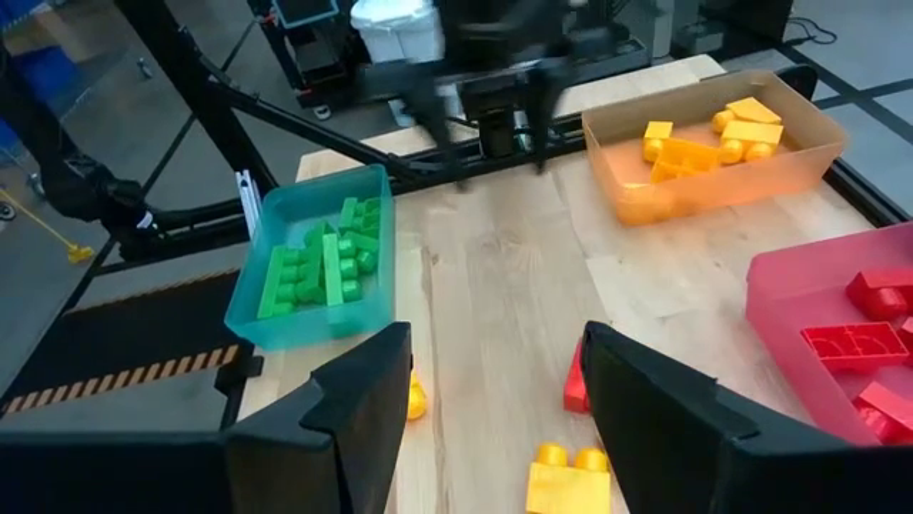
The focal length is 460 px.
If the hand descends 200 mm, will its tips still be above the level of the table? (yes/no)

Yes

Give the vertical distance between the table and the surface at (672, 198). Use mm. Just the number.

37

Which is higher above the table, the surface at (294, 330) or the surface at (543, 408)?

surface at (294, 330)

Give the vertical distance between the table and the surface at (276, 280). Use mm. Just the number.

30

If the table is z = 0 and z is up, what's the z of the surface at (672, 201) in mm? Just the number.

30

